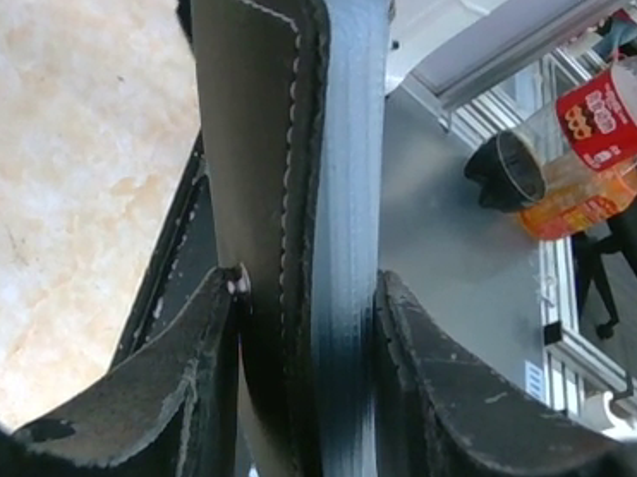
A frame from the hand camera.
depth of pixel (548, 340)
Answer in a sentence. From the viewpoint of this photo, pixel (548, 340) is 945 mm away.
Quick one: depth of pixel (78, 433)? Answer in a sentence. Pixel (78, 433) sits 74 mm from the camera.
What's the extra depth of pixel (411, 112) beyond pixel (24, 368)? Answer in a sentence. Pixel (411, 112) sits deeper in the scene than pixel (24, 368), by 473 mm.
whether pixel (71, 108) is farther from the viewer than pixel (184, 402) yep
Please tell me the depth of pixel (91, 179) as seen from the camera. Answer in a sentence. The depth of pixel (91, 179) is 573 mm.
